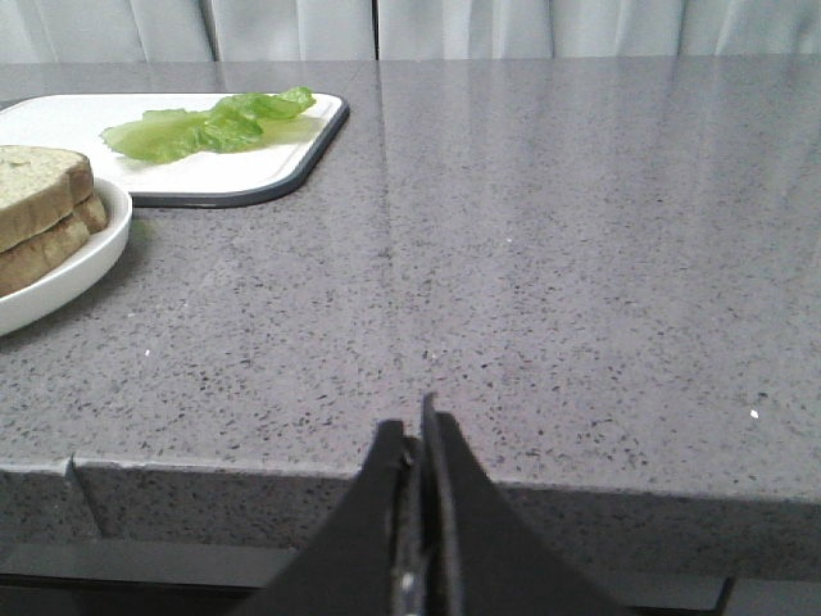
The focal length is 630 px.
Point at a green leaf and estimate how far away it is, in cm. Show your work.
Position in the image: (204, 127)
Edges: (109, 145), (303, 112)
Size in the image = √((303 − 109)² + (145 − 112)²) = 197 px
True size ≈ 13.6 cm
Depth = focal length × true size / size in the image = 630 × 13.6 / 197 = 43.5 cm
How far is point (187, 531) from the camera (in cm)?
21.3
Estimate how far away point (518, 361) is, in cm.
24.3
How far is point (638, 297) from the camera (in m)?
0.280
